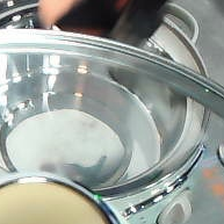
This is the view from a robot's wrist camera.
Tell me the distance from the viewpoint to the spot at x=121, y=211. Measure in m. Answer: Estimated at 0.390 metres.
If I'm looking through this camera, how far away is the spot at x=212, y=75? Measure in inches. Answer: Maybe 26.4 inches.
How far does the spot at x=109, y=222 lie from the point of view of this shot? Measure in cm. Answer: Close to 12.2 centimetres.
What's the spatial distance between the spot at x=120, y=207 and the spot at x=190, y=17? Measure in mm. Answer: 235 millimetres or so.
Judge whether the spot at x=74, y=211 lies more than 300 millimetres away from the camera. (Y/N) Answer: N
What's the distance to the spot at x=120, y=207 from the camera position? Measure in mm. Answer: Somewhere near 388 millimetres.
